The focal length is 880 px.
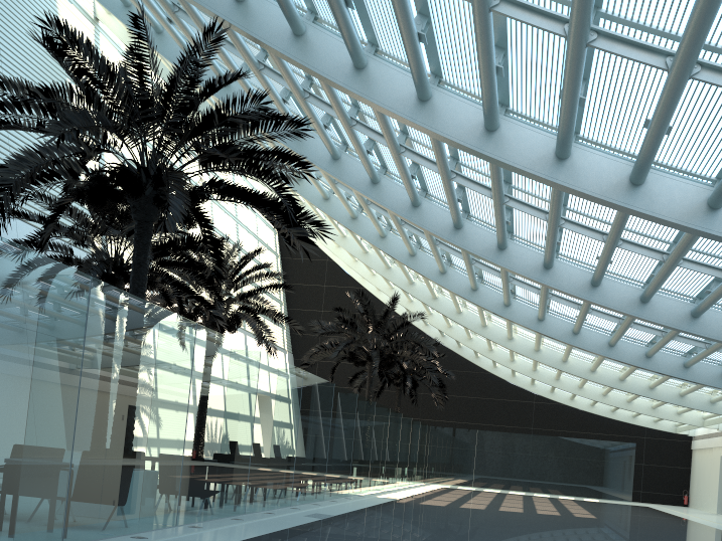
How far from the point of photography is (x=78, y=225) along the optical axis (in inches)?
670

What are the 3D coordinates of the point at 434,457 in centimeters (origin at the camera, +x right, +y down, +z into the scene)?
(338, 855, 3954)

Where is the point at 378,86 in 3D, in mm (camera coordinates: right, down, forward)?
(225, -2316, 11732)

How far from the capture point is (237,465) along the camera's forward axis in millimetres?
13239

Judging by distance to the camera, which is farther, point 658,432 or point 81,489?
point 658,432

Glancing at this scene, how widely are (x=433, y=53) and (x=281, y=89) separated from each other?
22.6 feet

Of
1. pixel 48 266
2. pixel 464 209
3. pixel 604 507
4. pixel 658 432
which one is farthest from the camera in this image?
pixel 658 432

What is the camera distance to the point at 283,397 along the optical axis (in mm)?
15617

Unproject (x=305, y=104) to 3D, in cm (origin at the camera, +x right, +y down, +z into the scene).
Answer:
(-93, -278, 1555)

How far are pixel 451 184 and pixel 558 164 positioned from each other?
3.90 m

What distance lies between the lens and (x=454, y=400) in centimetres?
4124

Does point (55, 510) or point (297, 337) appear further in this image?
point (297, 337)

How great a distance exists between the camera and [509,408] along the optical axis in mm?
40714

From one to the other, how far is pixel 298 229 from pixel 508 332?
16.6 meters

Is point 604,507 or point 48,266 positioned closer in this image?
point 48,266

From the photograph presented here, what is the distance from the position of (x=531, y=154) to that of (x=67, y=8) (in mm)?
18148

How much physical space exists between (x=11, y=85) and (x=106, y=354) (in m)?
5.14

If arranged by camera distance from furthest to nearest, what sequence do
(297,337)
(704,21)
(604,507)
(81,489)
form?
1. (297,337)
2. (604,507)
3. (81,489)
4. (704,21)

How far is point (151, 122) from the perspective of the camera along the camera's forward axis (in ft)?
38.5

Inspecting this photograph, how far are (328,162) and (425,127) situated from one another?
6861 mm

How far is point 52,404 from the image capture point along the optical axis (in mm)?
8080

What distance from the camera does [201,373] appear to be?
11.7m

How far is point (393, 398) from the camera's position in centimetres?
4180
